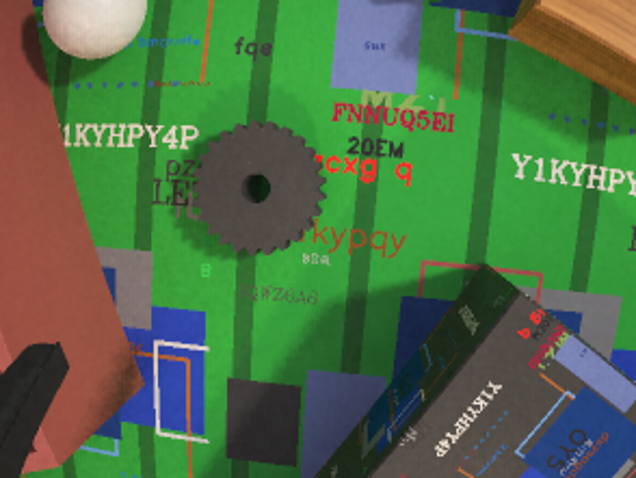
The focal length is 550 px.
Estimate the true distance between the block near [626, 40] and the gear near [234, 193].
A: 236 mm B: 153 mm
-> B
Tell which is farther away: the ball near [94, 7] or the spot at [422, 221].
A: the spot at [422, 221] B: the ball near [94, 7]
-> A
How far does the spot at [422, 221] sit from the ball near [94, 7]?
A: 277 mm B: 508 mm C: 151 mm D: 82 mm
-> C
Which is closer: the gear near [234, 193], the block near [626, 40]?
A: the gear B: the block
-> B
So how far away from us is the spot at [122, 200] in this picture?
A: 126 mm B: 38 mm C: 227 mm D: 70 mm
-> C
Which is closer: the spot at [159, 329], the spot at [70, 293]?
A: the spot at [159, 329] B: the spot at [70, 293]
-> B
The spot at [148, 379] is how far from the camera?
A: 126 mm B: 236 mm
-> B
Judging from the image, how far is the spot at [122, 200] from the spot at [470, 174]?
A: 282 mm B: 145 mm
-> B
